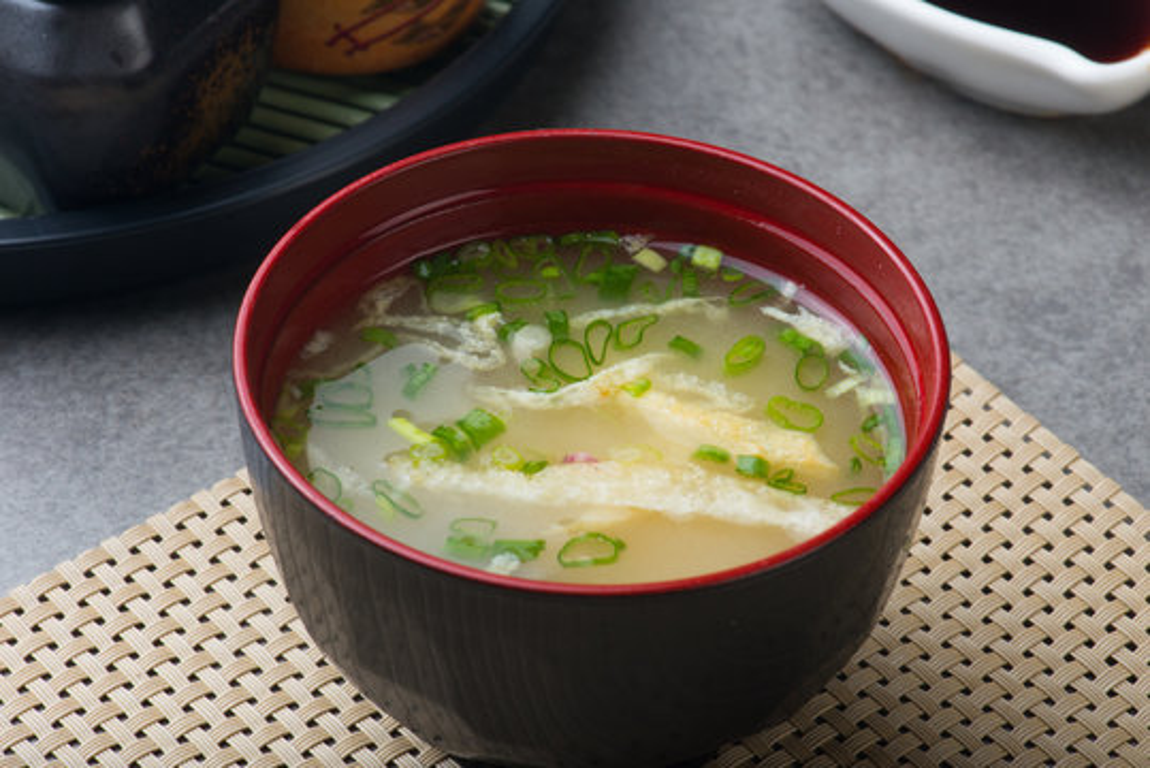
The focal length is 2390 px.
Before I go further, how long is the miso soup at 589,408?
It measures roughly 9.9 centimeters.
What's the overall length of the chopped green onion at 592,551?
Roughly 1.0 centimeters at its longest.
What's your best estimate of how long the red rim of bowl at 592,589 is?
I'd say 10.3 centimeters.
Now determine: the miso soup at 589,408 or the red rim of bowl at 592,589, which is farther from the camera?
the miso soup
